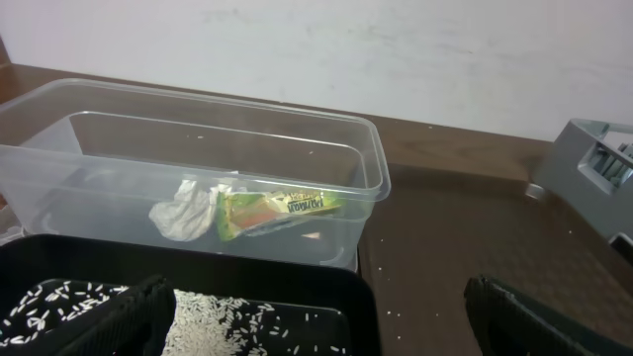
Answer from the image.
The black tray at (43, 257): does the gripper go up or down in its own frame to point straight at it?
Down.
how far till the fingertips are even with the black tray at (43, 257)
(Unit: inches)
Approximately 4.7in.
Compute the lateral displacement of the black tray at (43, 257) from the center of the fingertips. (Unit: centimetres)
Left by 20.9cm.
